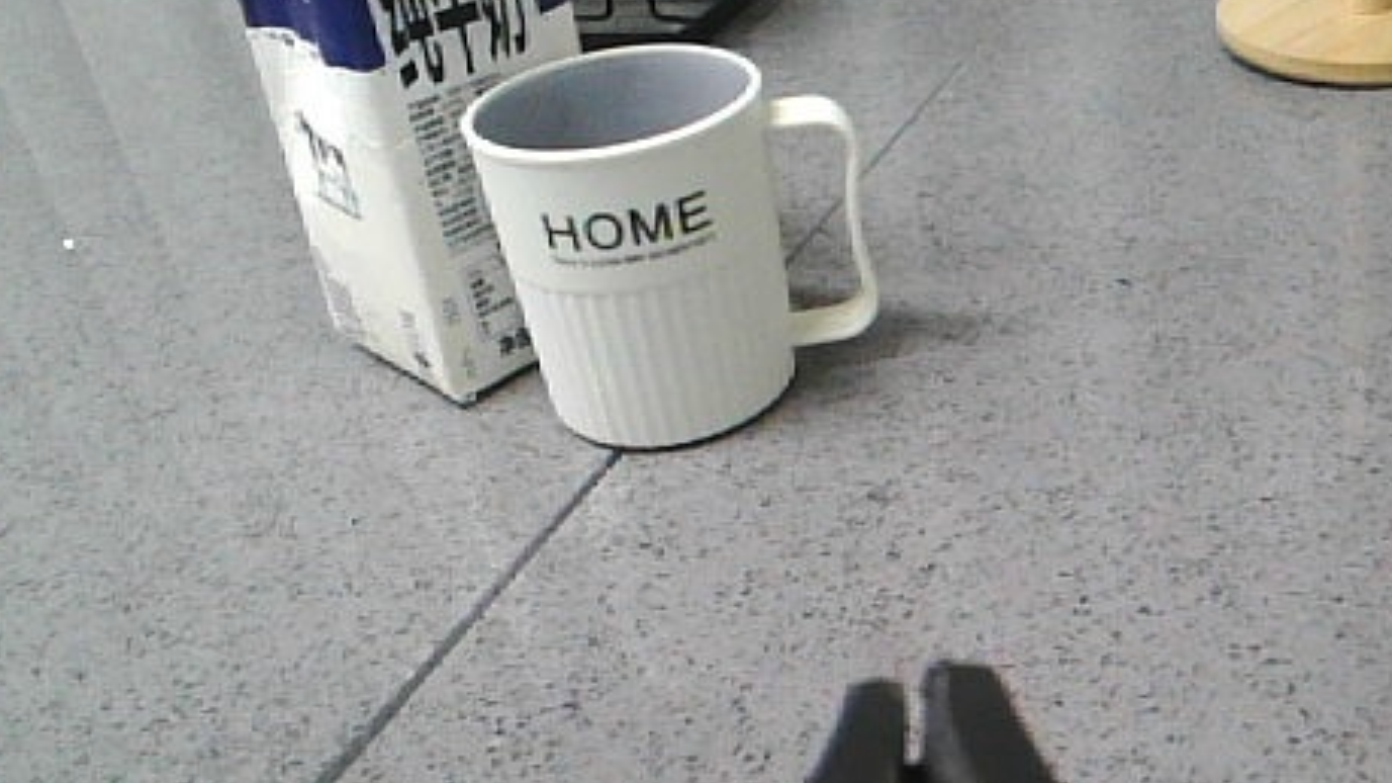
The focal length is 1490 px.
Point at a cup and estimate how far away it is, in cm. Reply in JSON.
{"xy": [620, 159], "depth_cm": 38.3}
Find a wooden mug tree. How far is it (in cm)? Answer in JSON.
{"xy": [1363, 19], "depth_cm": 63.4}
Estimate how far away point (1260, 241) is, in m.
0.51
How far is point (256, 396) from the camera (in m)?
0.49
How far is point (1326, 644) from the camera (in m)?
0.34
